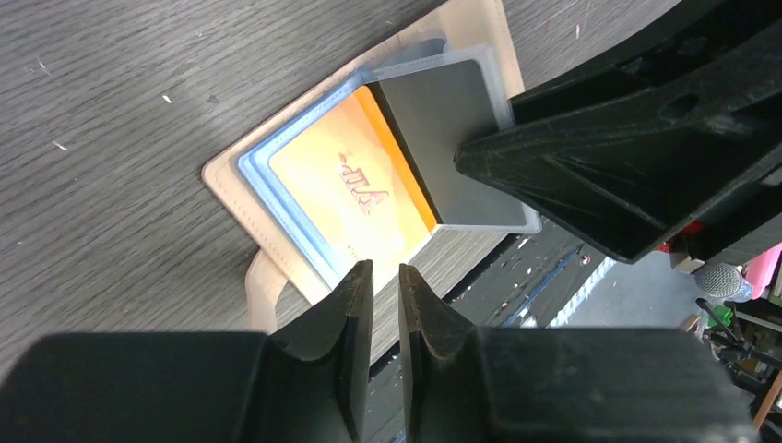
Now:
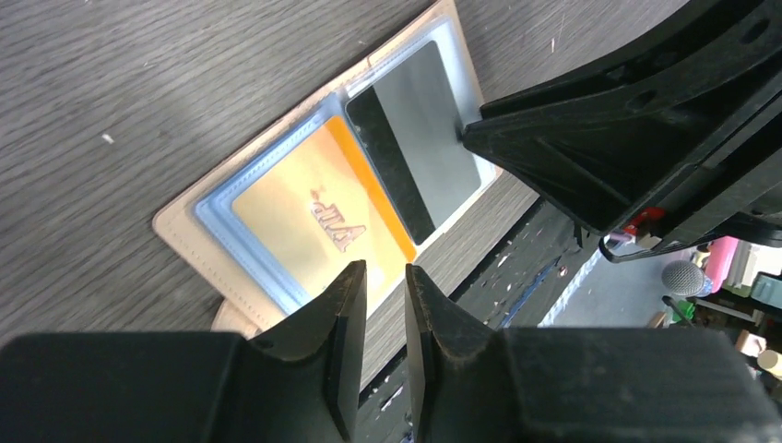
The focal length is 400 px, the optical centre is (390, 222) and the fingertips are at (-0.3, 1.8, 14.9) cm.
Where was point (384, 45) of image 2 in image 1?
[411, 25]
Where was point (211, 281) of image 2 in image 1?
[249, 231]
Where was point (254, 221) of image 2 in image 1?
[288, 178]
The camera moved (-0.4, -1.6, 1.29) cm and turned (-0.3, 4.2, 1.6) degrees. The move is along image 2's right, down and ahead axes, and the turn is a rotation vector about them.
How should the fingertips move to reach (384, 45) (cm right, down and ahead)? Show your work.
Same point in image 1: (411, 25)
Lens distortion: small
With the camera's turn undone = (411, 25) rotated by (0.3, -4.2, -1.6) degrees = (376, 22)
Disparity in y = 22 - 45 = -23 px
Pixels from centre = 22 - 222 = -200 px
Depth = (focal length * move down - pixels from centre * move ahead) / disparity = (400 * (-1.6) - (-200) * 1.29) / (-23) = (-640 - (-258)) / (-23) = -382 / (-23) = 16.6 cm
Right of the camera = (x - centre x) * depth / focal length = (384 - 390) * 16.6 / 400 = -0.2 cm
Down from the camera = (y - centre y) * depth / focal length = (45 - 222) * 16.6 / 400 = -7.3 cm
Offset = (right, down, depth) - fingertips = (-0.2, -7.3, 16.6) - (-0.3, 1.8, 14.9) = (0.1, -9.1, 1.7) cm
Between the fingers? no
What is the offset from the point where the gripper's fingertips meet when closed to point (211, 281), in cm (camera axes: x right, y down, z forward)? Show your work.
Same point in image 1: (249, 231)
Lens distortion: small
With the camera's turn undone = (249, 231) rotated by (0.3, -4.2, -1.6) degrees = (215, 234)
Disparity in y = 234 - 281 = -47 px
Pixels from centre = 234 - 222 = 12 px
Depth = (focal length * move down - pixels from centre * move ahead) / disparity = (400 * (-1.6) - 12 * 1.29) / (-47) = (-640 - 15.48) / (-47) = -655.48 / (-47) = 13.9 cm
Right of the camera = (x - centre x) * depth / focal length = (211 - 390) * 13.9 / 400 = -6.2 cm
Down from the camera = (y - centre y) * depth / focal length = (281 - 222) * 13.9 / 400 = 2.1 cm
Offset = (right, down, depth) - fingertips = (-6.2, 2.1, 13.9) - (-0.3, 1.8, 14.9) = (-5.9, 0.3, -1.0) cm
Between the fingers? no
